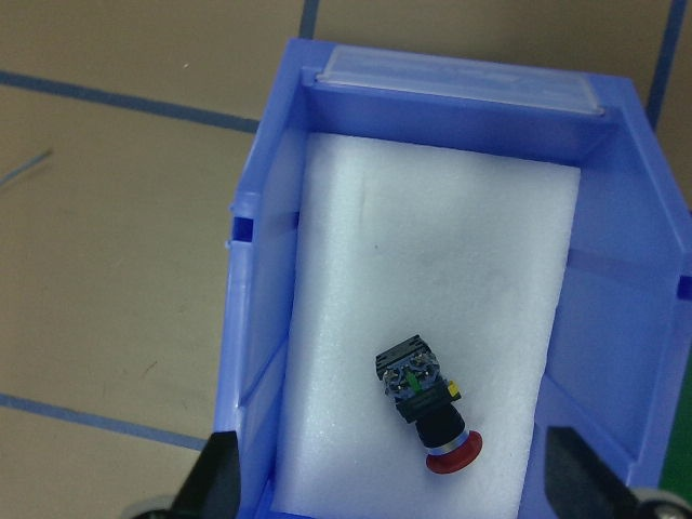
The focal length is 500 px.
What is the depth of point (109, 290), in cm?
36.3
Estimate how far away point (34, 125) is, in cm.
35.1
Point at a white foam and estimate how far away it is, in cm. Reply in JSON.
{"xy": [438, 243], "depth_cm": 32.0}
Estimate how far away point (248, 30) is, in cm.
33.9
